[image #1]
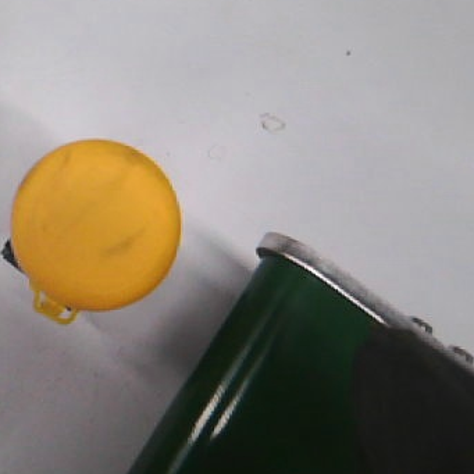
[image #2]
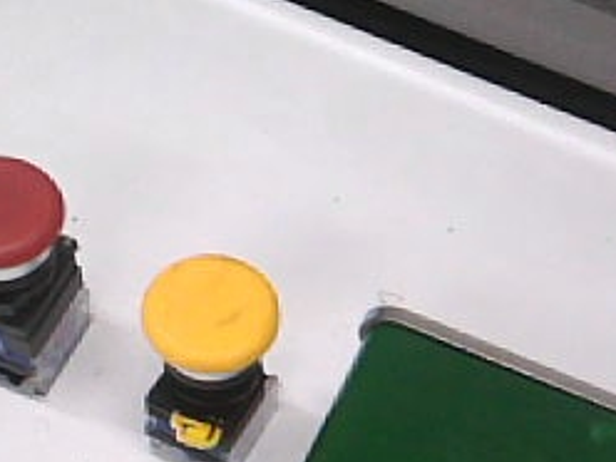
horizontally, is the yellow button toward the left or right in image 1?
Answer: left
